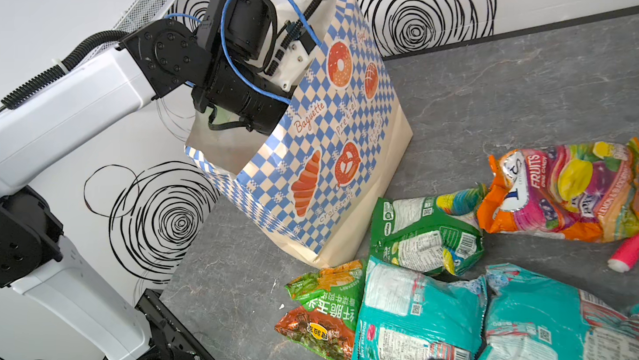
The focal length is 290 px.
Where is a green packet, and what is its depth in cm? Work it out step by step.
Pixel: (423, 231)
Edge pixels: (371, 229), (479, 229)
Span in the image = 479 - 371 = 108 px
Physical span ≈ 14.8 cm
Distance from the camera = focal length · physical span / span in the image = 290 · 14.8 / 108 = 39.7 cm
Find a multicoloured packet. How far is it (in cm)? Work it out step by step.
Pixel: (566, 189)
Edge pixels: (561, 145), (570, 239)
Span in the image = √((570 - 561)² + (239 - 145)²) = 94 px
Physical span ≈ 10.5 cm
Distance from the camera = focal length · physical span / span in the image = 290 · 10.5 / 94 = 32.4 cm
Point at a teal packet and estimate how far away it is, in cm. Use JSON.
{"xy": [420, 316], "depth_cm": 32.3}
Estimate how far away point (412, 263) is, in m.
0.382
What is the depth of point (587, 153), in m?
0.332
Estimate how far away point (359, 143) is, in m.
0.377
